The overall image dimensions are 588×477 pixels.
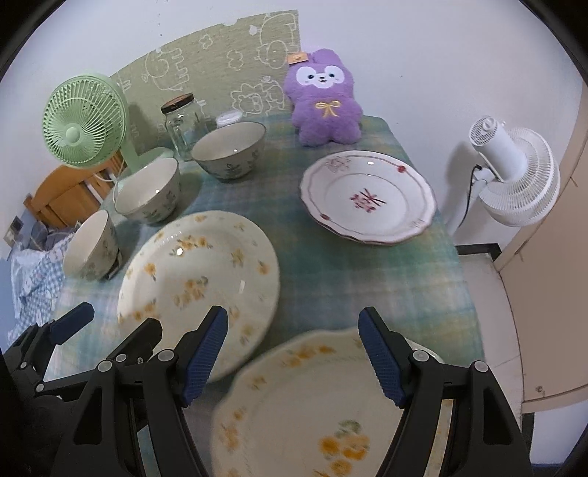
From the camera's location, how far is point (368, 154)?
30.8 centimetres

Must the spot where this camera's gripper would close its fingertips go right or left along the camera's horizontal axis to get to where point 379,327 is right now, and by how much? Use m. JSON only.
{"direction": "right", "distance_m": 0.037}

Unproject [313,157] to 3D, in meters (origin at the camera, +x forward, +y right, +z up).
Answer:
(0.367, 0.037, 0.162)

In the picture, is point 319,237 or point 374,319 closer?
point 374,319

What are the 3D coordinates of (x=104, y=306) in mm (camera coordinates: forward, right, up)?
(251, -287, -85)

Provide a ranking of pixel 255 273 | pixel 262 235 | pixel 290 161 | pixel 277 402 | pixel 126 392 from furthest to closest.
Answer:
pixel 290 161 → pixel 262 235 → pixel 255 273 → pixel 277 402 → pixel 126 392

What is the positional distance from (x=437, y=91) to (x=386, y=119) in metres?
0.17

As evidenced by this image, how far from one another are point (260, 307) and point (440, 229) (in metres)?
0.24

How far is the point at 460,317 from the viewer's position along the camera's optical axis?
186mm

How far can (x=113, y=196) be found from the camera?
40.6 cm

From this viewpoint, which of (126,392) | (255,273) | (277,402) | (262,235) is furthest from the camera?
(262,235)

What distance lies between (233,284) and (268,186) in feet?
0.56

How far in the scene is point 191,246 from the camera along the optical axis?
0.881 ft

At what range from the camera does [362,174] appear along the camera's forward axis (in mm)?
316

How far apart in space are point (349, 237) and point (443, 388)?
18.4 centimetres

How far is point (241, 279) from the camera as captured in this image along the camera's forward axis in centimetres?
23.4

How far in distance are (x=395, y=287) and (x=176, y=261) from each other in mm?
263

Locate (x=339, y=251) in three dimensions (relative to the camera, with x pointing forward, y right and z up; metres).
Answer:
(0.255, 0.054, 0.000)

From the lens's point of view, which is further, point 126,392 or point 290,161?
point 290,161

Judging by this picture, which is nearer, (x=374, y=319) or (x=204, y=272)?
(x=374, y=319)

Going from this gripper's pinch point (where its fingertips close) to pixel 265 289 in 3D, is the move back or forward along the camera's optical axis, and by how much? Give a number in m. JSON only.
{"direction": "forward", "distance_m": 0.074}

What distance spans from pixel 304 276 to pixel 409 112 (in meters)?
0.51

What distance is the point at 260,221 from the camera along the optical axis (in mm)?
297

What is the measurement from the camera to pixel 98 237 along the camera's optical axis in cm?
27.7

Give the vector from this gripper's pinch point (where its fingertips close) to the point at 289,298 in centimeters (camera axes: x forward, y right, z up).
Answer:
(10.2, -0.4, -1.2)

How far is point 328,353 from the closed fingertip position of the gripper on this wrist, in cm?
6.9

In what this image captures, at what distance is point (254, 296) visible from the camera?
20.2 centimetres
